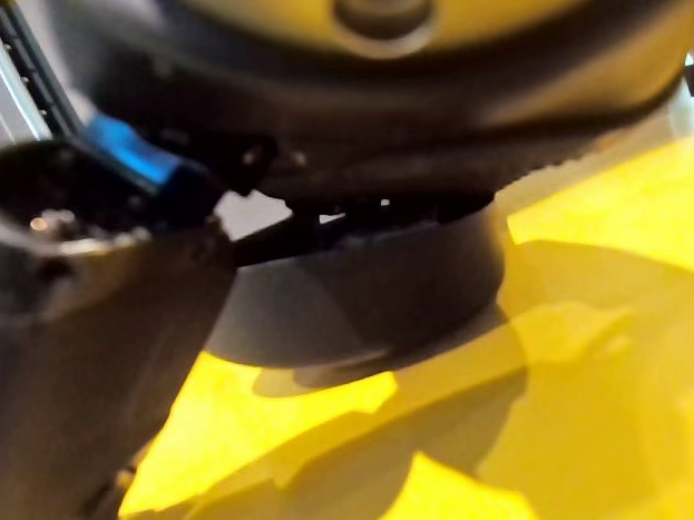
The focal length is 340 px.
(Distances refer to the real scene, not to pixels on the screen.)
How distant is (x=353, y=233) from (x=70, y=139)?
0.070 metres

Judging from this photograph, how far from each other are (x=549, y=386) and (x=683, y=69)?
0.291 ft

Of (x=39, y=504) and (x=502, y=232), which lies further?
(x=502, y=232)

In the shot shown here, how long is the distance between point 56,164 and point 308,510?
92 millimetres

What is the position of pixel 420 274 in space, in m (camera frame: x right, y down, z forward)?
(0.024, 0.005, 0.112)

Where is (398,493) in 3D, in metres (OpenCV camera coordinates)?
(0.013, 0.058, 0.083)

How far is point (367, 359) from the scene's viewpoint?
0.108 meters

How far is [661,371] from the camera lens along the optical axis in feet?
0.255

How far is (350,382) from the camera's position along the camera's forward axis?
0.108 metres

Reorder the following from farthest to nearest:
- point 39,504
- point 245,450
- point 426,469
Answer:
point 245,450 → point 426,469 → point 39,504

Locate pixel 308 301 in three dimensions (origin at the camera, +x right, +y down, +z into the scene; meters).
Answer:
(-0.012, 0.013, 0.105)

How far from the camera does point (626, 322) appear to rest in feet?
0.316

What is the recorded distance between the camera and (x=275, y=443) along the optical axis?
0.363 feet

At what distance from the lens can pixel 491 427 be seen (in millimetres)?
99

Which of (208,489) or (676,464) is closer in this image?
(676,464)

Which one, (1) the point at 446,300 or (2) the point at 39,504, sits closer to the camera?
(2) the point at 39,504

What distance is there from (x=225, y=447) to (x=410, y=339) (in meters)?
0.081

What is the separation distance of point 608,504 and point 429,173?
68 millimetres

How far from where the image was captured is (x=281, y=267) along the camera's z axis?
92 millimetres

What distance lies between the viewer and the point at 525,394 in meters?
0.106

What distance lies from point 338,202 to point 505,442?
3.21 inches

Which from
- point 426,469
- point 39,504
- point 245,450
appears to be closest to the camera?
point 39,504

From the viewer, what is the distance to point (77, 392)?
0.151 ft
